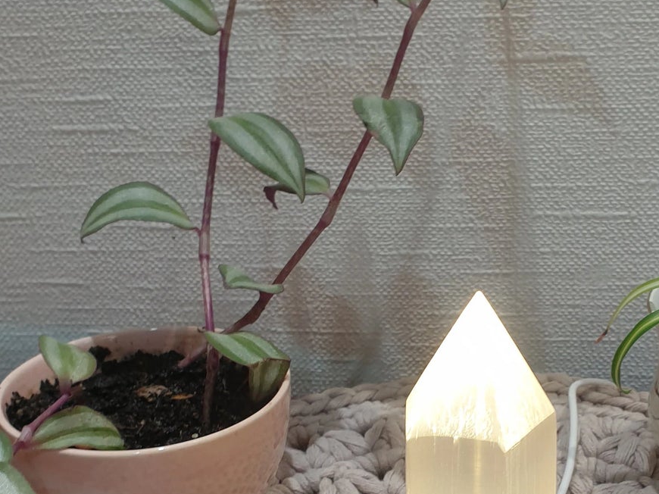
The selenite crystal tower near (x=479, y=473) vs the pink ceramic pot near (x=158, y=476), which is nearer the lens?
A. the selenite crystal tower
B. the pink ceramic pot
A

